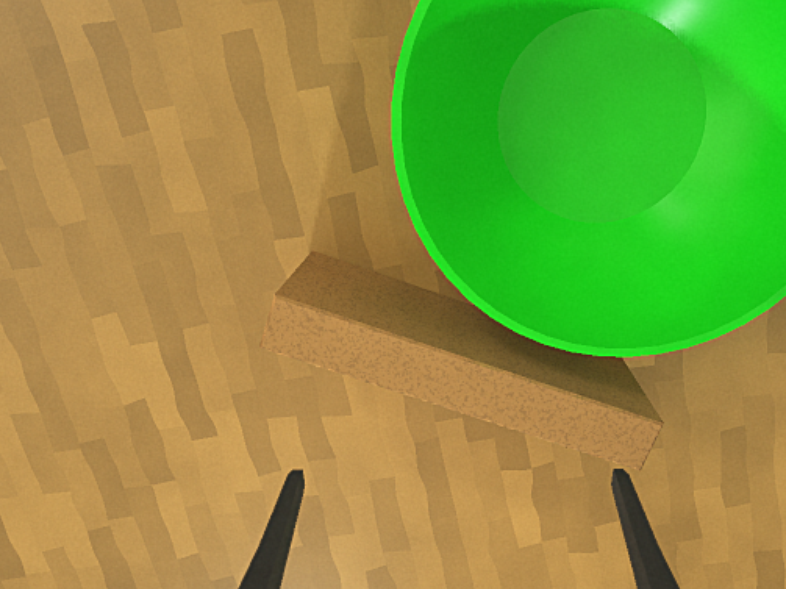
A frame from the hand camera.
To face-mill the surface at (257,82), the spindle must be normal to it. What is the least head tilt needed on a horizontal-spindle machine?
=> 90°
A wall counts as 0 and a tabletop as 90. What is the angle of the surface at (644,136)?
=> 90°
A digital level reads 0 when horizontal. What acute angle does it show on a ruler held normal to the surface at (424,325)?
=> 0°
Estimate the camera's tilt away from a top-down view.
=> 18°
